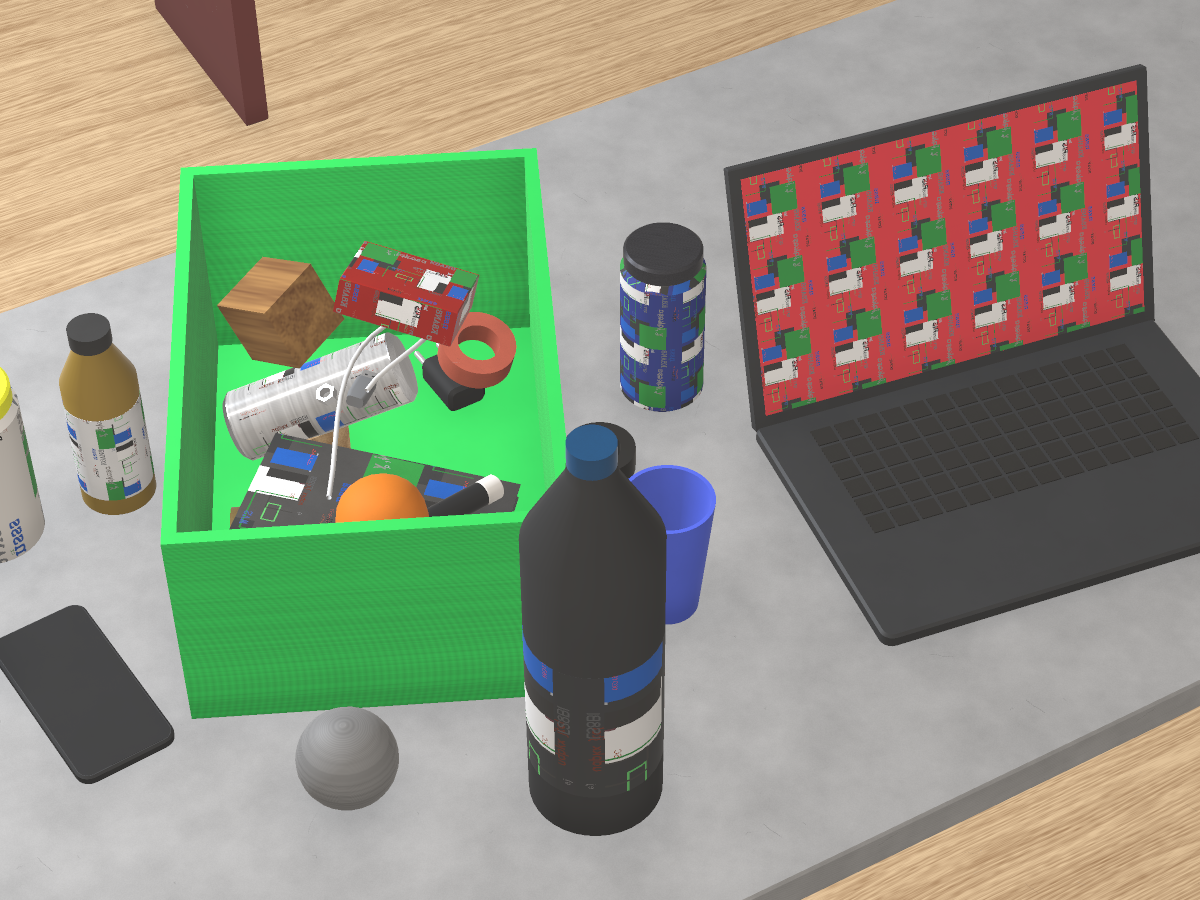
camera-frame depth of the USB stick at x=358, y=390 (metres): 1.8
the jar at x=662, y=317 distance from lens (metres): 1.9
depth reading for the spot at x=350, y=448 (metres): 1.9
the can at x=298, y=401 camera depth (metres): 1.9
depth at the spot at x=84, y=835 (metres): 1.7
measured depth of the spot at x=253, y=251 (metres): 2.0
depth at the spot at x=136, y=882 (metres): 1.7
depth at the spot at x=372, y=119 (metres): 3.3
